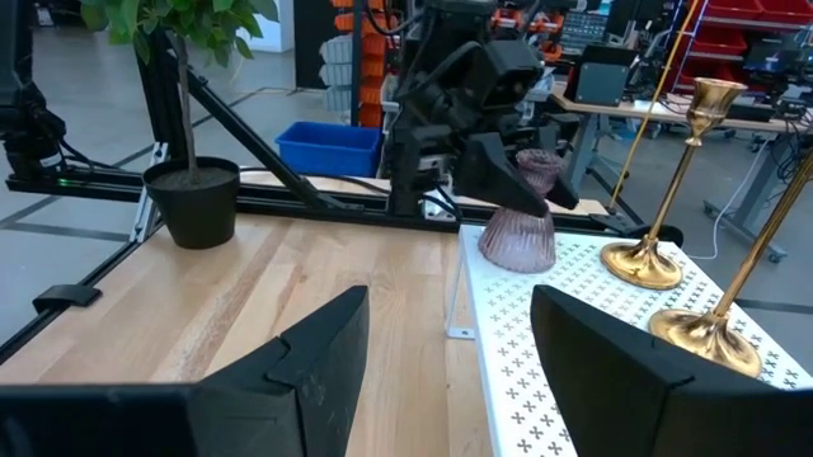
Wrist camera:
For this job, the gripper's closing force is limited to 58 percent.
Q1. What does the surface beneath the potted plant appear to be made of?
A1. It appears to be made of wood.

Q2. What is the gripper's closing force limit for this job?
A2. The closing force is limited to 58 percent.

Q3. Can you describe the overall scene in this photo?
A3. A black robot arm is gripping a ribbed, translucent pink vase over a white perforated stand, with two tall gold candlesticks nearby. A potted plant and a blue bin sit around a wooden work surface, and the background looks like a workshop or lab. The dark jaws of another gripper show at the bottom of the view.

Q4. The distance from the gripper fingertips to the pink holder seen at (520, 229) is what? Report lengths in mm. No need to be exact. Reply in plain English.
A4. Measured from the fingertips, the pink holder seen at (520, 229) is 245 millimeters away.

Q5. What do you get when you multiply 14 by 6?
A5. Eighty-four (84)

